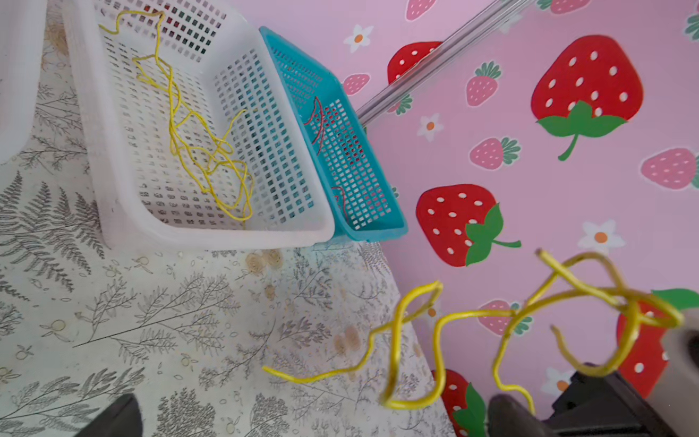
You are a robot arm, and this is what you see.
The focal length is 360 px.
depth reading for point (x=318, y=416): 429mm.
direct distance point (x=662, y=137)–point (x=318, y=416): 694mm.
distance camera to point (x=304, y=149): 464mm.
spatial distance point (x=675, y=285) to point (x=179, y=267): 744mm.
